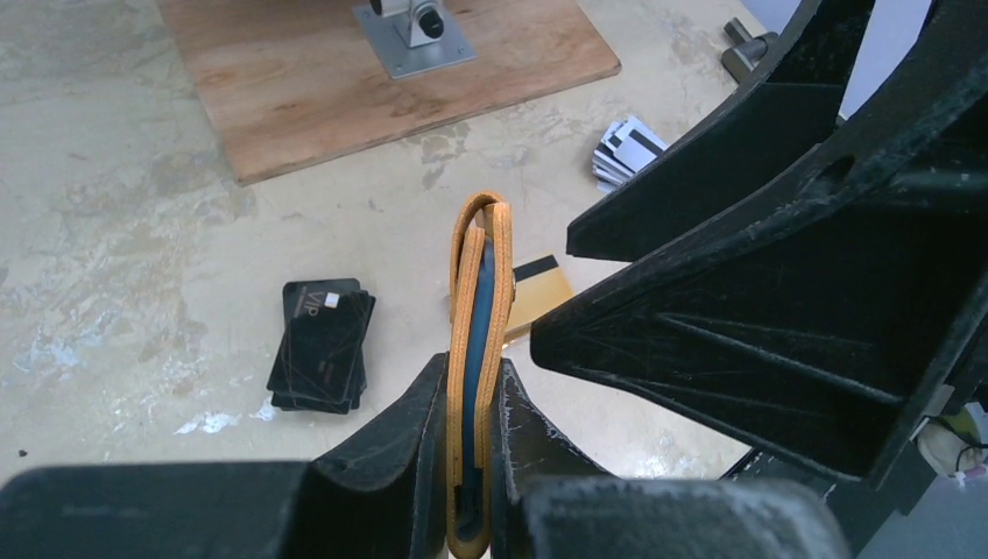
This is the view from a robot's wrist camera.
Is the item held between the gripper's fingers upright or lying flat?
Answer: Upright
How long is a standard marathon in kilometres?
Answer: About 42.2 km
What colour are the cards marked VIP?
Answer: Black
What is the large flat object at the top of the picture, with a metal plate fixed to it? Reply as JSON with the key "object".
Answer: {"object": "wooden board"}
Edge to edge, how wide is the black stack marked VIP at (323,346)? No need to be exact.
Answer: ~6 centimeters
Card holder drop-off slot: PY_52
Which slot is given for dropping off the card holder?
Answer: PY_52
